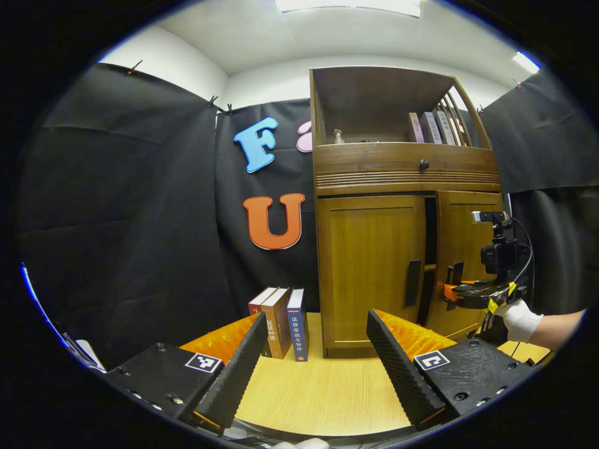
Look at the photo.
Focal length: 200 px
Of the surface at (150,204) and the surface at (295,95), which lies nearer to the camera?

surface at (150,204)

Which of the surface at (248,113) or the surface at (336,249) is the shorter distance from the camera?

surface at (336,249)

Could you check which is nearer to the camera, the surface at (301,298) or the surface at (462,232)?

surface at (462,232)

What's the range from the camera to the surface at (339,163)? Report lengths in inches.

17.9

